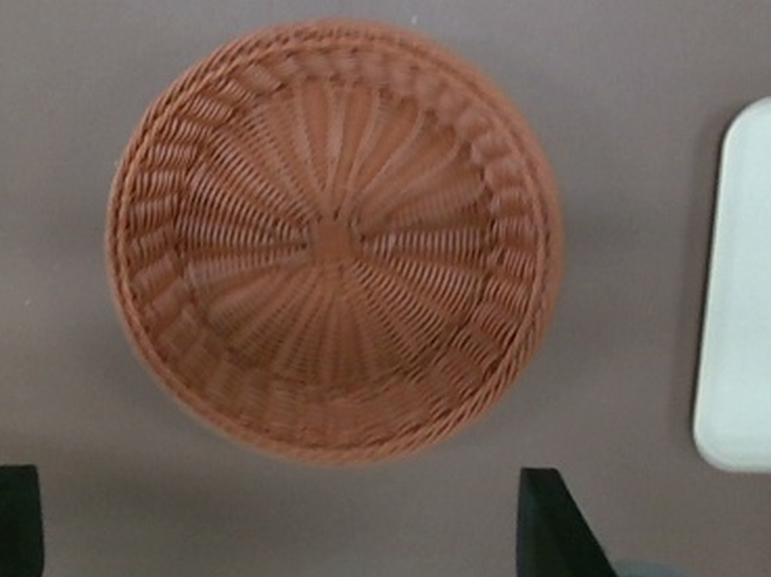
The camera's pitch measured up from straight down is 16°.
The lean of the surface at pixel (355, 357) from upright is 90°.
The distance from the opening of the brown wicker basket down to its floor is 4.7 cm.
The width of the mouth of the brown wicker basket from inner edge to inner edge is 27.4 cm.
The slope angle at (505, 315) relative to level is 55°.
